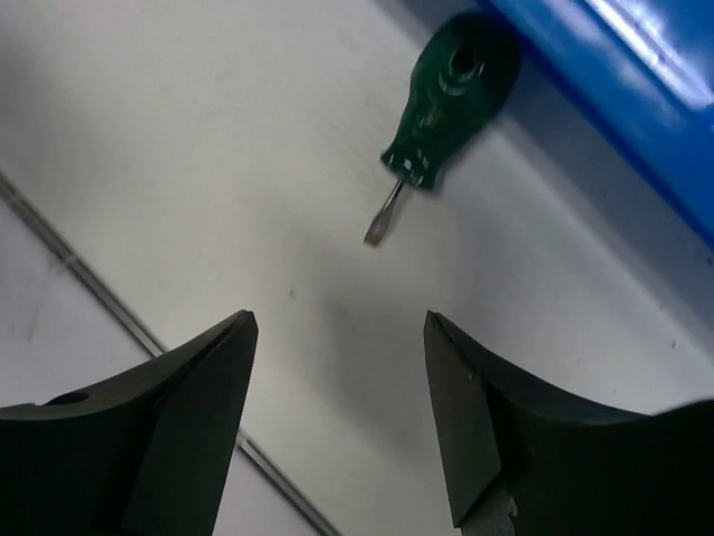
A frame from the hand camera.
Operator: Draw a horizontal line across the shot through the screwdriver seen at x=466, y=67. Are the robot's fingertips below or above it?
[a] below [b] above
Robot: a
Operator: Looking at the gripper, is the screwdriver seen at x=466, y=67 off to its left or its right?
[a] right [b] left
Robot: a
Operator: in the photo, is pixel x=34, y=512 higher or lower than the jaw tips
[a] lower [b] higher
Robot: a
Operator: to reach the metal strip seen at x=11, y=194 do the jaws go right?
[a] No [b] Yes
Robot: a
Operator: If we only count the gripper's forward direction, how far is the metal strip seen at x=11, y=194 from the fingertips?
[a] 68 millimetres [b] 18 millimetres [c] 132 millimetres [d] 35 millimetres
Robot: c
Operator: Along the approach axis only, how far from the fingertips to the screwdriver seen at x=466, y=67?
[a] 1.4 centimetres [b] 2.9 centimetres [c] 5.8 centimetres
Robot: c
